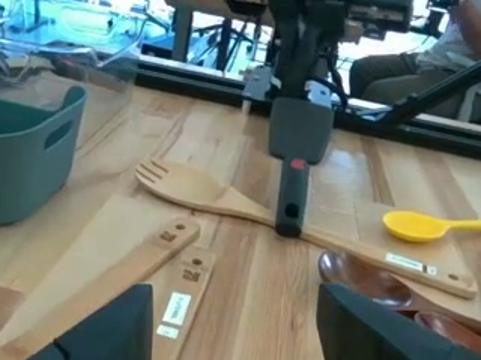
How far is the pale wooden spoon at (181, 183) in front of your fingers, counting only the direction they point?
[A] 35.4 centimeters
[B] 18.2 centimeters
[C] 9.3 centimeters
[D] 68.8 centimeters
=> [A]
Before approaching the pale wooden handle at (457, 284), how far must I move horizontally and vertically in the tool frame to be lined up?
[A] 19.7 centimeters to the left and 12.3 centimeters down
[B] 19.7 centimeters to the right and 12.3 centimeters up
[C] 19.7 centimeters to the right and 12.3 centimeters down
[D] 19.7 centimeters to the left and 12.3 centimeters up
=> [C]
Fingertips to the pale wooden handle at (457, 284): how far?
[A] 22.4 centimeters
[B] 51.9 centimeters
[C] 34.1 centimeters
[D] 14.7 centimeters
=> [C]
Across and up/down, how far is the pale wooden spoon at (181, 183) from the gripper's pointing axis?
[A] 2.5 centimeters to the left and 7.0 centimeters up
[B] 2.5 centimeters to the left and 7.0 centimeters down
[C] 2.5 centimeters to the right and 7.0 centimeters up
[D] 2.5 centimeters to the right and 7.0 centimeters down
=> [B]
